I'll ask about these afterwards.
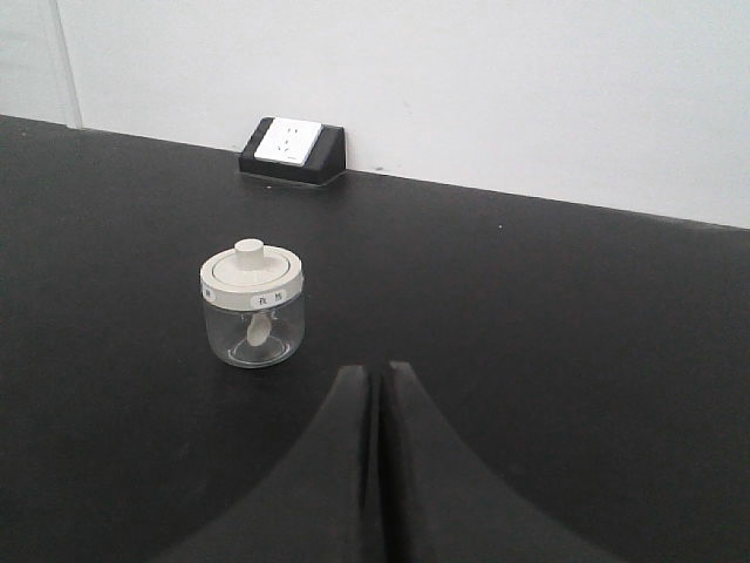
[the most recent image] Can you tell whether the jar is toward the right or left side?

left

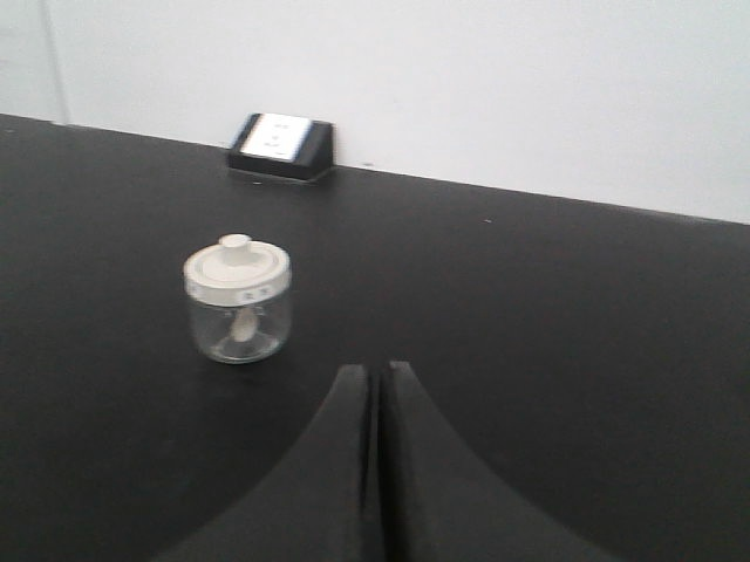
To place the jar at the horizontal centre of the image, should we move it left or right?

right

